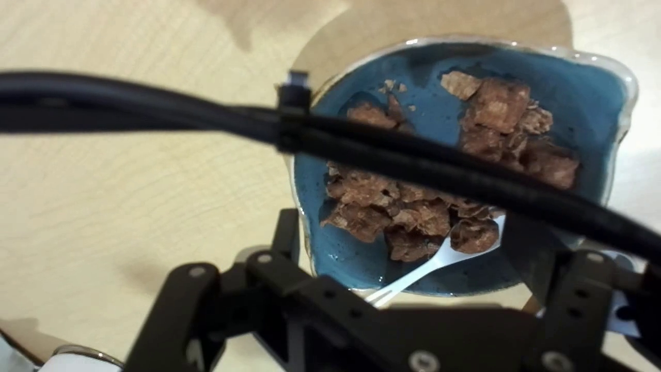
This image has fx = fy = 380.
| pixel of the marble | not found |
